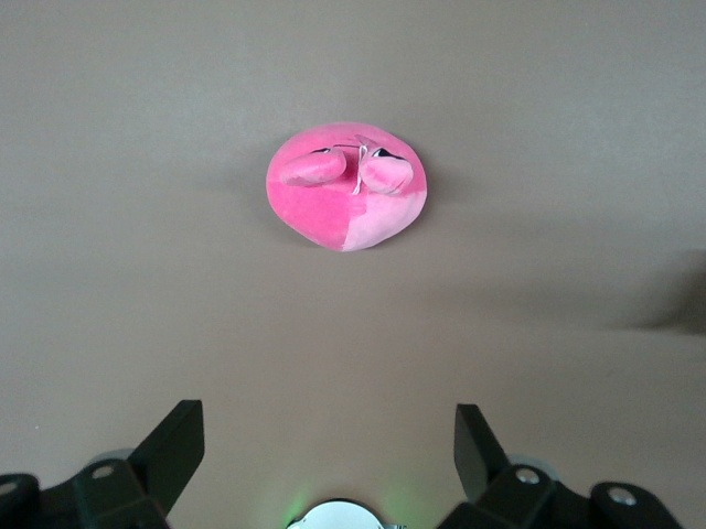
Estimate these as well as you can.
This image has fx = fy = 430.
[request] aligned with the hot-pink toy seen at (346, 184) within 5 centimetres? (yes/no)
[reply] no
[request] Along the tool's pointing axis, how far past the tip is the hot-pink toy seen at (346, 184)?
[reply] Something like 10.4 inches.
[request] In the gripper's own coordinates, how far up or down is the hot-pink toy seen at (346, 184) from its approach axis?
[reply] It's 4.8 inches up in the gripper's frame.
